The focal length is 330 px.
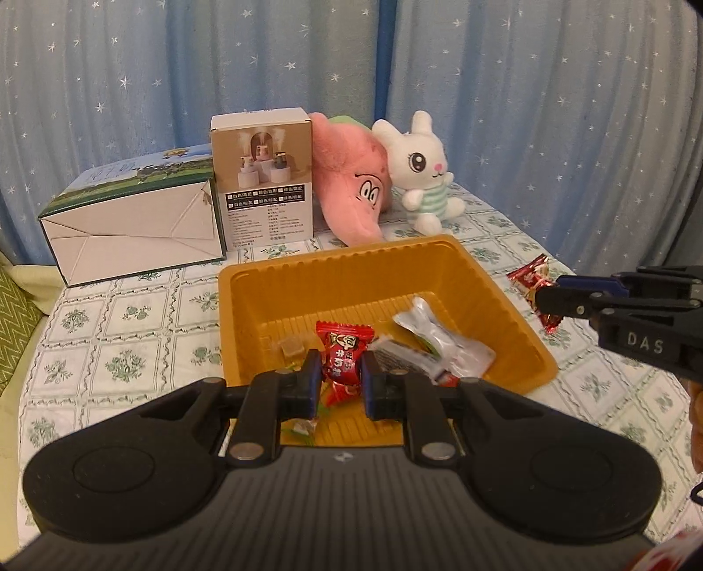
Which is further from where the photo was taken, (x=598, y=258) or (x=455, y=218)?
(x=598, y=258)

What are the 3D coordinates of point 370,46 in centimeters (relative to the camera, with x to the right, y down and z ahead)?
(5.1, -43.2, 50.1)

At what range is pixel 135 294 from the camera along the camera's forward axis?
0.38 m

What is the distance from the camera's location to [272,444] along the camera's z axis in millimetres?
63

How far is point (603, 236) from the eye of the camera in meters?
0.88

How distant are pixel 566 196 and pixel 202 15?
1.06 m

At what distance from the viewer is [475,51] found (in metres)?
0.56

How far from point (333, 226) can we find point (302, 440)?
0.994 ft

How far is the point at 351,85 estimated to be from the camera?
21.41 inches

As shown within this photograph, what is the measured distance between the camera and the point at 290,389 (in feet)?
0.32

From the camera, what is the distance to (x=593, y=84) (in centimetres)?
55.8

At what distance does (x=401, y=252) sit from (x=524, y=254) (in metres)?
0.26

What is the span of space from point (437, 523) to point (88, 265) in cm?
50.2

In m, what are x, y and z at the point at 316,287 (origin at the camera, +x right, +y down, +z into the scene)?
(-0.029, 0.009, 0.347)

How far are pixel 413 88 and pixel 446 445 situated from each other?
2.183 ft

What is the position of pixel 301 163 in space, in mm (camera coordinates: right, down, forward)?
(-55, -153, 419)

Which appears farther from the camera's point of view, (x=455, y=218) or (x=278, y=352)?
(x=455, y=218)

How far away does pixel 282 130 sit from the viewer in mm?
382

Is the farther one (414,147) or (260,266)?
(414,147)

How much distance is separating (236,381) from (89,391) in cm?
19.6

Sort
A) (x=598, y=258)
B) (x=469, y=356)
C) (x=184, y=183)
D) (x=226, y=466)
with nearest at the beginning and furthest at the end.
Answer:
1. (x=226, y=466)
2. (x=469, y=356)
3. (x=184, y=183)
4. (x=598, y=258)

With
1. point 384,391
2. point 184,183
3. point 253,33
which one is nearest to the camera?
point 384,391

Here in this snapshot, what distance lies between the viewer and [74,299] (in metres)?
0.35
